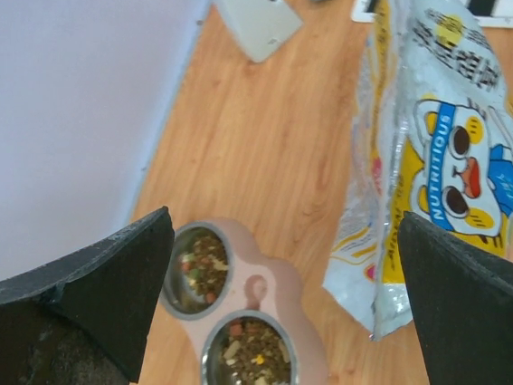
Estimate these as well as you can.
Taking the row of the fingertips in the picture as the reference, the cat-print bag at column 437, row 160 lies above it.
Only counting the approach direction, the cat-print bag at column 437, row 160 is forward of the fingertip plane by 11.0 cm.
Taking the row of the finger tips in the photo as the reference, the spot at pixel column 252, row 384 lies below it.
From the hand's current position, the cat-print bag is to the right.
